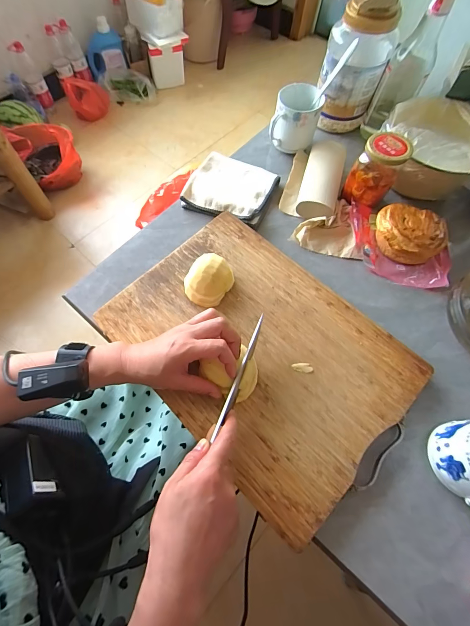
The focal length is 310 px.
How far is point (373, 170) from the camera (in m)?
0.46
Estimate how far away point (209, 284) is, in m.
0.42
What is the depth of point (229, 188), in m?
0.53
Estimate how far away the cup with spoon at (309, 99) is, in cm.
54.1
